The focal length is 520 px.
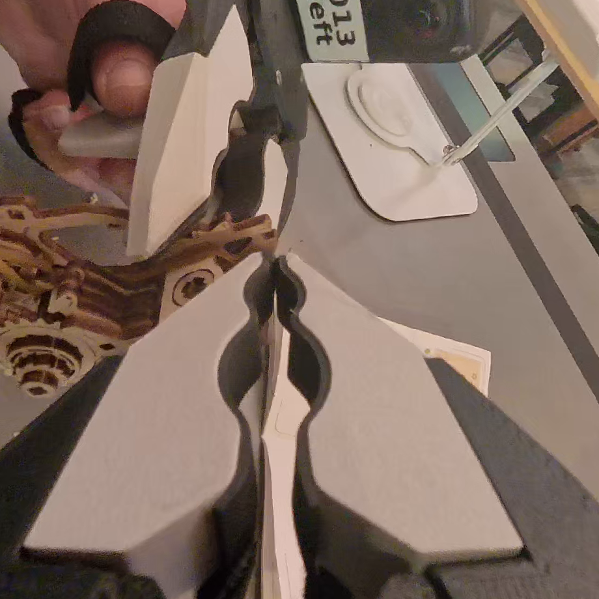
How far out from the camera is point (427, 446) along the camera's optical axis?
0.258ft

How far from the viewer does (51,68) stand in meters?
0.218

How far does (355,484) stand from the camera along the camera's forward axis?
0.072 metres

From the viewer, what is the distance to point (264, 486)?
262 millimetres

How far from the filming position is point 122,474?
71 mm

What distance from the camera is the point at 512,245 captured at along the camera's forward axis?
528 mm

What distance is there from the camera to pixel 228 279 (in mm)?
117

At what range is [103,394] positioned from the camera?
3.32 inches

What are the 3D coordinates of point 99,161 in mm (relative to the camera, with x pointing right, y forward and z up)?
(-83, 213, 56)

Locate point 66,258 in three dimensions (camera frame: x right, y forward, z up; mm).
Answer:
(-66, 144, 11)

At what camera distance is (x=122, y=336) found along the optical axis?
137mm

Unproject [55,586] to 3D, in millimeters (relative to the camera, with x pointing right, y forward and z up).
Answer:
(-28, 58, -33)
